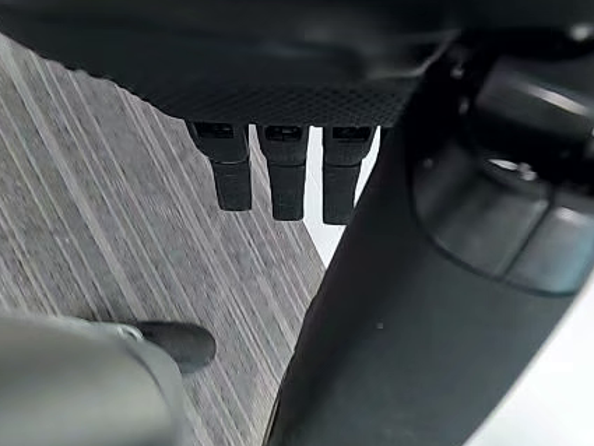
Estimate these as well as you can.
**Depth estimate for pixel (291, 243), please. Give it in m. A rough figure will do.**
about 0.63 m

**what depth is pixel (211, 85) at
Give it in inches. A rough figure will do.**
about 3 in

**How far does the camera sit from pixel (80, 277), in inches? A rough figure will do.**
about 22 in

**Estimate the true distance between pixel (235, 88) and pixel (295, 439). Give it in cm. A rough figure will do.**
about 6 cm

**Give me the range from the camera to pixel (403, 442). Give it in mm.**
about 61 mm

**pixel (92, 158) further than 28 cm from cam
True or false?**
true

